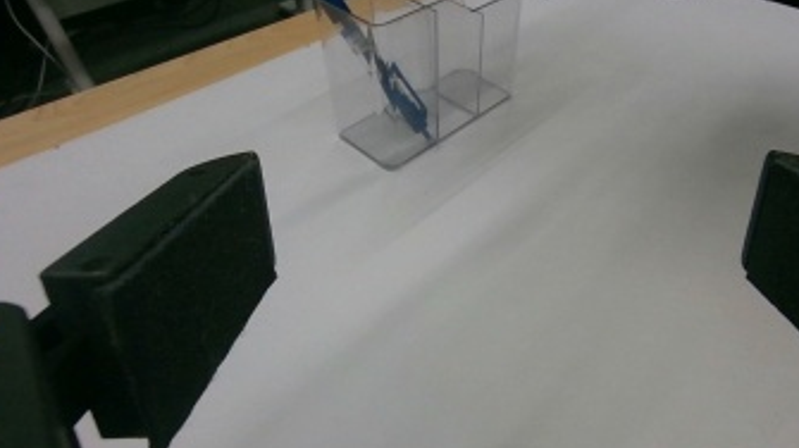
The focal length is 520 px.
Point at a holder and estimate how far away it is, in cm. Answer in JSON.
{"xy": [420, 44], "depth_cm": 29.8}
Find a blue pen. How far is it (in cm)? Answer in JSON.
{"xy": [404, 98], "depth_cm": 31.4}
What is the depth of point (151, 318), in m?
0.062
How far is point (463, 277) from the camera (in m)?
0.278
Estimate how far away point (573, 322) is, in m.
0.259
